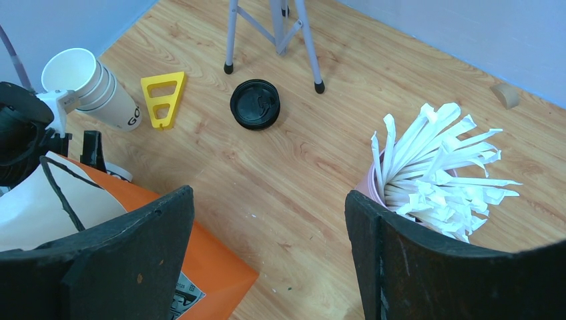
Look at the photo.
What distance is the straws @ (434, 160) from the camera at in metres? approximately 0.319 metres
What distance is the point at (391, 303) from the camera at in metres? approximately 0.086 metres
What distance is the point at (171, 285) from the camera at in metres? approximately 0.119 metres
